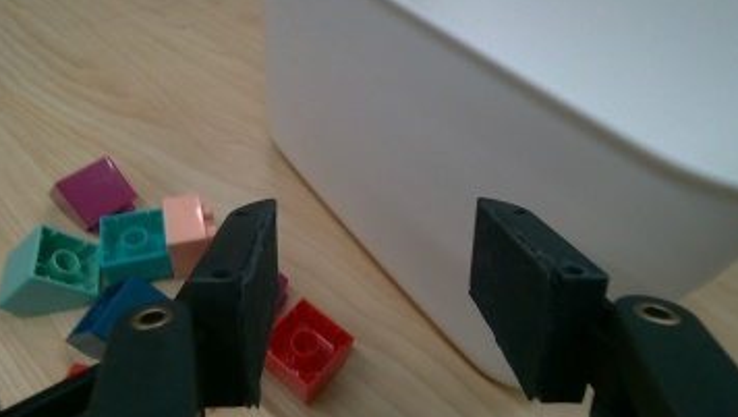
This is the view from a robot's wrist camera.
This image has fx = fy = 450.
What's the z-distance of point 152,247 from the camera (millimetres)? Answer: Close to 224 mm.
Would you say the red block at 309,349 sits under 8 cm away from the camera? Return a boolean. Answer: false
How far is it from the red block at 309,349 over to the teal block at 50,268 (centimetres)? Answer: Looks like 12.8 cm.
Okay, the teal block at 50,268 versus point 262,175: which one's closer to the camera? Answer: Closer: the teal block at 50,268
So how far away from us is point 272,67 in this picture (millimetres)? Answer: It's about 254 mm away.
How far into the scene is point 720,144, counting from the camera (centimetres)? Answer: Close to 24.9 cm.
